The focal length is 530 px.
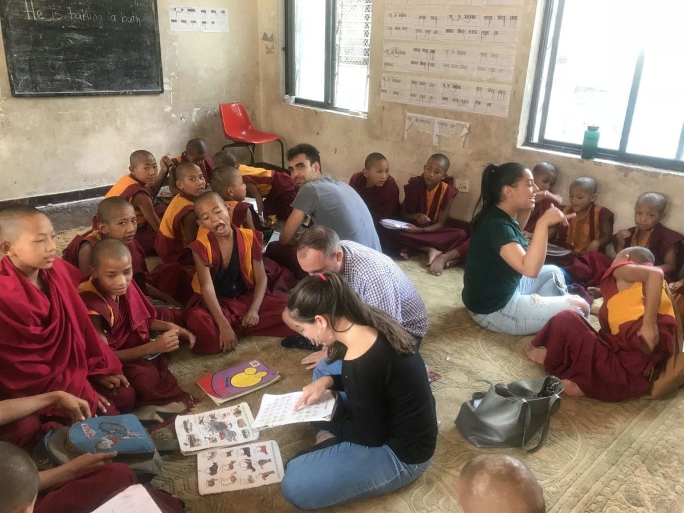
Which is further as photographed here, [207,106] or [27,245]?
[207,106]

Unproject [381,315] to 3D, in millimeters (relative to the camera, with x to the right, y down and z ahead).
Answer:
(126, 191, 1707)

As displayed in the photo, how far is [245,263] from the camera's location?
3172 millimetres

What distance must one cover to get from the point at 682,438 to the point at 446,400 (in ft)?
3.32

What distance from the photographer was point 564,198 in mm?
4094

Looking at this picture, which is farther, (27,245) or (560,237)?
(560,237)

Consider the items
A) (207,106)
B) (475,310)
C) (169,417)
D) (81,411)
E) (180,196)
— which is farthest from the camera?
(207,106)

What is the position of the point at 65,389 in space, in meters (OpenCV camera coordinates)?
(-1.11, 0.53, 2.11)

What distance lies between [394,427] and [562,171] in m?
3.00

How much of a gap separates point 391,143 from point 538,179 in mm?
1596

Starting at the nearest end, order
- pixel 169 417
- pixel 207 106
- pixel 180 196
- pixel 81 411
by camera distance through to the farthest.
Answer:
1. pixel 81 411
2. pixel 169 417
3. pixel 180 196
4. pixel 207 106

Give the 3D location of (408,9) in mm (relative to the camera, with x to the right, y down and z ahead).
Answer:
(590, -2178, 4656)

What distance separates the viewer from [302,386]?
8.54 ft

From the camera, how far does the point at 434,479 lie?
80.7 inches

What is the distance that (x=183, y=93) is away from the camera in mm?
5977

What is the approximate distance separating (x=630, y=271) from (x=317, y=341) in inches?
61.5

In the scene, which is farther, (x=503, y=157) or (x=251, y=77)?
(x=251, y=77)

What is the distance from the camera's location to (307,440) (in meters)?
2.26

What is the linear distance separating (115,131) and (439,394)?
15.1 ft

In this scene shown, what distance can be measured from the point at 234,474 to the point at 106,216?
169cm

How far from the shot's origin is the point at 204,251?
2.96 meters

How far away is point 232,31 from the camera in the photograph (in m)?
6.15

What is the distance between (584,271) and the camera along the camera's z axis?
3.77 metres
